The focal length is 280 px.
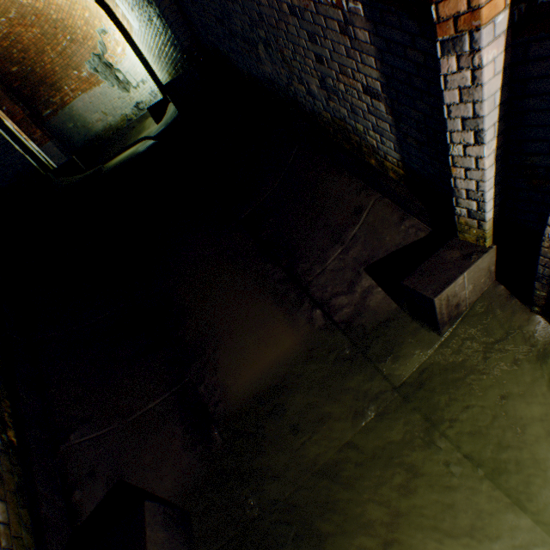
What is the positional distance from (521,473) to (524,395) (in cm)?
54

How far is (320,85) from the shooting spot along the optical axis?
9.87 ft

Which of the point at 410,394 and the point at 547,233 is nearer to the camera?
the point at 547,233

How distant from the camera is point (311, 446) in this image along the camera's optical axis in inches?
104

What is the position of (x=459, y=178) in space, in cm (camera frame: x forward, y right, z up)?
(210, 141, 74)

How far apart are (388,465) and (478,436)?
0.74 metres

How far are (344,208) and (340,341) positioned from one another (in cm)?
160

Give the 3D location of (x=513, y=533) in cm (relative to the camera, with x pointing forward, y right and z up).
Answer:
(180, 156, -169)

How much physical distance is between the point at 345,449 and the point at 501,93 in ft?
9.72

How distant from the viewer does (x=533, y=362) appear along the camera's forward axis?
7.08 feet

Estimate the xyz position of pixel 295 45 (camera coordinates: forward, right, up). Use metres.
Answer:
(2.92, 0.21, 2.44)

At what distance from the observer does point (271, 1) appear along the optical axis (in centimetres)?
277

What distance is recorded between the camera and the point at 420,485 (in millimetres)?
2162

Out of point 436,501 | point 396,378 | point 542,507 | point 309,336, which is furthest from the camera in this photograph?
point 309,336

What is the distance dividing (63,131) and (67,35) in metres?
3.53

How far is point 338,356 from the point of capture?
295 cm

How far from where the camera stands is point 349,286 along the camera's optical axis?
10.2 ft

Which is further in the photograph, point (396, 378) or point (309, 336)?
point (309, 336)

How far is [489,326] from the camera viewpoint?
2453 mm

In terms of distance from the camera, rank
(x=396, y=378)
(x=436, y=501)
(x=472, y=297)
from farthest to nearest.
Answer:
(x=396, y=378) > (x=472, y=297) > (x=436, y=501)

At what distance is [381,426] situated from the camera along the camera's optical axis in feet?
8.41

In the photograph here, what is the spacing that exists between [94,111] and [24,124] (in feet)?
8.40

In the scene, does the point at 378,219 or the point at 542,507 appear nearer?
the point at 542,507
